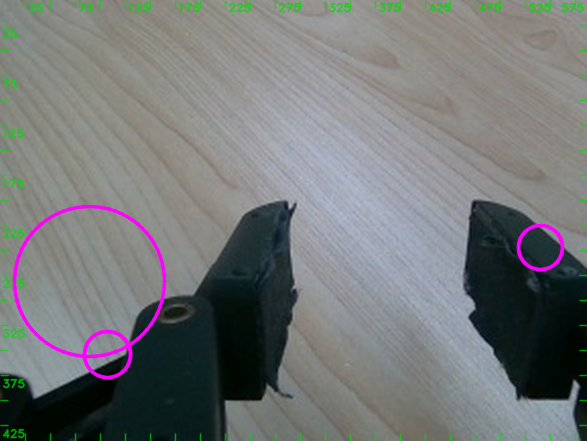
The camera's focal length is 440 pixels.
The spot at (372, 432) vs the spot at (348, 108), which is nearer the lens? spot at (372, 432)
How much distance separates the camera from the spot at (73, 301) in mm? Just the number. 188
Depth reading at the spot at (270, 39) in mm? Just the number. 223
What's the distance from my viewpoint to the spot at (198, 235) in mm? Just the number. 188
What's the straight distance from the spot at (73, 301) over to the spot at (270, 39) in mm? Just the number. 149
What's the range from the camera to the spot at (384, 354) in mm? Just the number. 155
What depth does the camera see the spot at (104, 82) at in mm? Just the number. 232
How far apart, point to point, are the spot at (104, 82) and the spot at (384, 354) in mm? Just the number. 189
